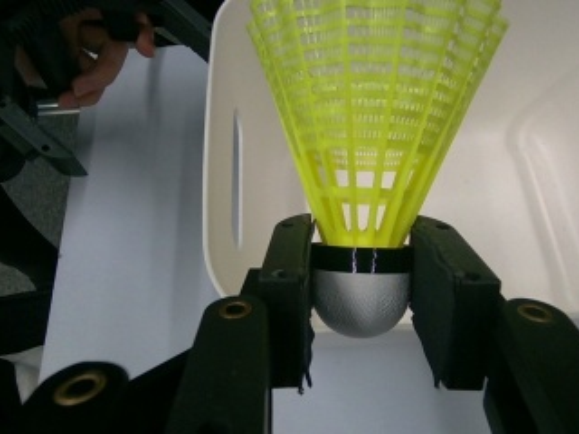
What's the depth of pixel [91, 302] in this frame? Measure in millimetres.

~301 mm

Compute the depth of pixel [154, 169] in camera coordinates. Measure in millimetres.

~341 mm

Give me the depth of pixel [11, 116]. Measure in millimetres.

~183 mm

